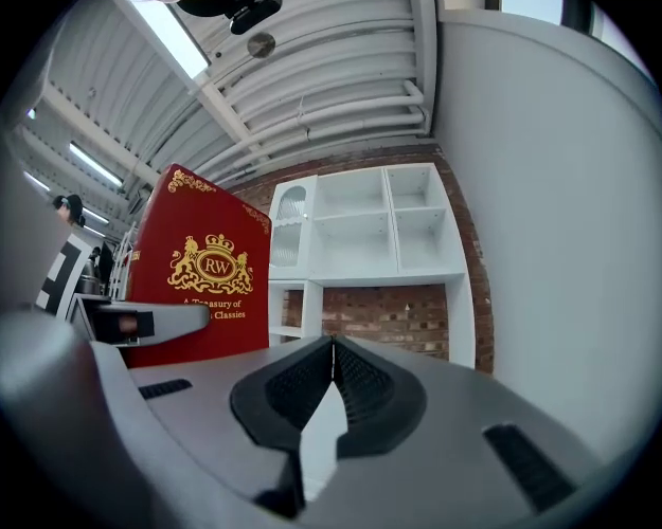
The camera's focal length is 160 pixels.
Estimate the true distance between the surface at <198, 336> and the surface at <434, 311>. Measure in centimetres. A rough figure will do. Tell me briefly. Measured point to point, the surface at <198, 336> and the surface at <434, 311> are 100 cm apart.
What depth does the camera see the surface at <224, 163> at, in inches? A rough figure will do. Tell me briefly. The z-distance from the camera to the surface at <224, 163> is 59 in.
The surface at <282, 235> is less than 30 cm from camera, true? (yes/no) no
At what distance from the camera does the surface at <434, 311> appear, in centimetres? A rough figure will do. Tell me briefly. In this image, the depth of the surface at <434, 311> is roughly 79 cm.
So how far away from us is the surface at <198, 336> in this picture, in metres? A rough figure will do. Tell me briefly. The surface at <198, 336> appears at a camera distance of 0.12 m.
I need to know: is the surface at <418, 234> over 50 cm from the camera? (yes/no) yes
